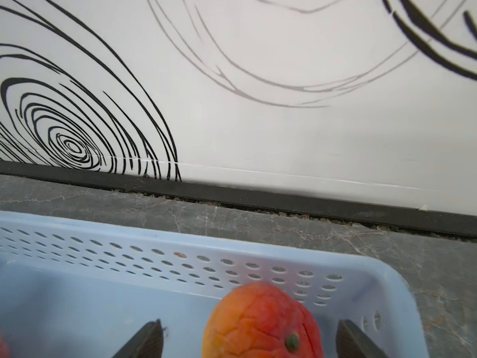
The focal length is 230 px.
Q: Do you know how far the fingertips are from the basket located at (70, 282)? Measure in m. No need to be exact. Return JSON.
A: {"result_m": 0.20}
